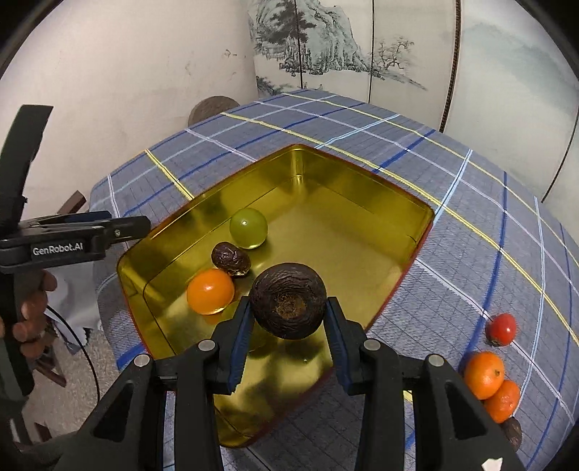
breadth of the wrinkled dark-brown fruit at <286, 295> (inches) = 1.5
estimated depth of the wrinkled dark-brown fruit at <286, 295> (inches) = 4.2
